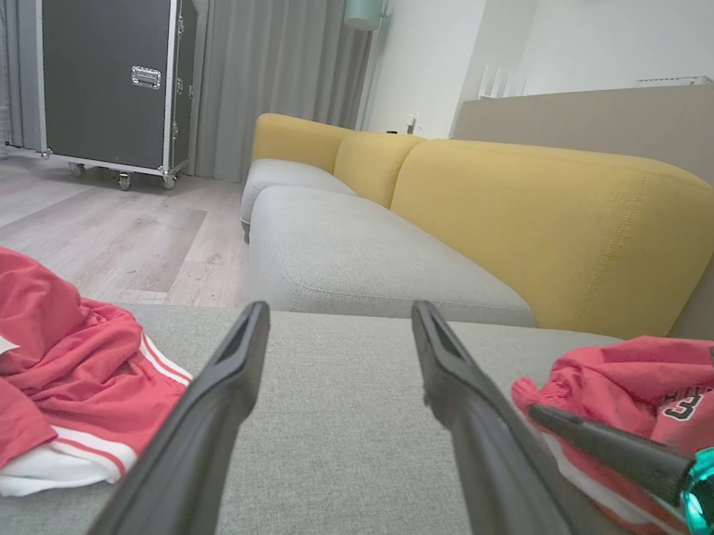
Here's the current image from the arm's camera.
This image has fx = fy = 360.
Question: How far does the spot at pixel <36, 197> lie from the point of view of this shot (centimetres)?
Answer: 173.8 cm.

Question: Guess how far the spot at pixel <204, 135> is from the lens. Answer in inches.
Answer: 126.5 in.

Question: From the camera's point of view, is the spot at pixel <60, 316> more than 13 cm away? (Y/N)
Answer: Y.

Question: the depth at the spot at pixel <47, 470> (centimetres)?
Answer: 16.8 cm.

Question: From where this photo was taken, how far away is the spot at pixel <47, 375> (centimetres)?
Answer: 21.1 cm.

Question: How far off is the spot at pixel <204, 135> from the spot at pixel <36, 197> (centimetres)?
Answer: 170.9 cm.

